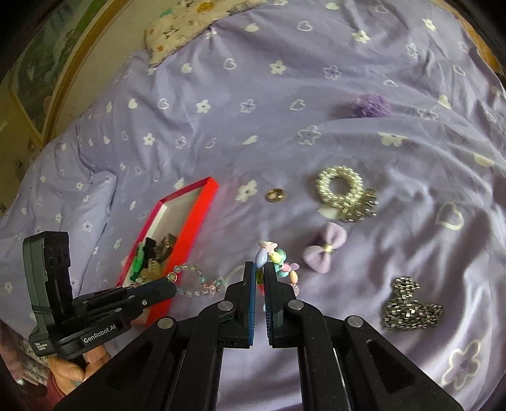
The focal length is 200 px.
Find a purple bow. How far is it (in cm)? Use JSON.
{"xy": [323, 253], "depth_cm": 17.3}
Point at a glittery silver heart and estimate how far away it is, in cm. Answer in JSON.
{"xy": [408, 305], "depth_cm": 10.8}
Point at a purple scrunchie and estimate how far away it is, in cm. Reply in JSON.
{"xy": [370, 104], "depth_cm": 24.9}
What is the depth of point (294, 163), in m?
0.289
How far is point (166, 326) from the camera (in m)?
0.061
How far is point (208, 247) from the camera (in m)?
0.277
